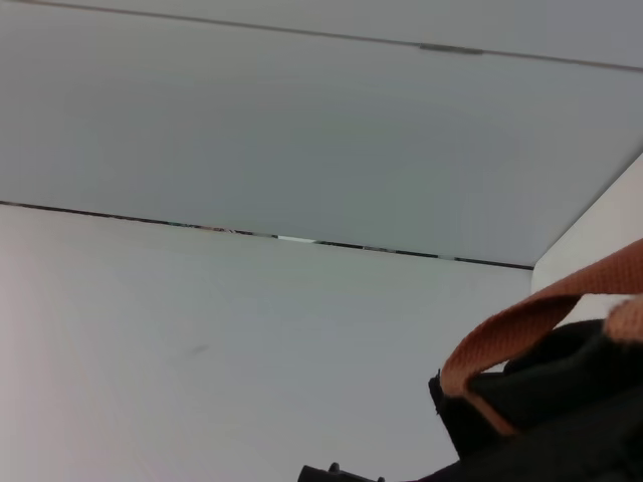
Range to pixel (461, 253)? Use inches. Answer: approximately 32.0 inches
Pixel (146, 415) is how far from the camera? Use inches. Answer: approximately 29.9 inches
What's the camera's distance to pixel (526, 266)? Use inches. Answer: approximately 32.4 inches
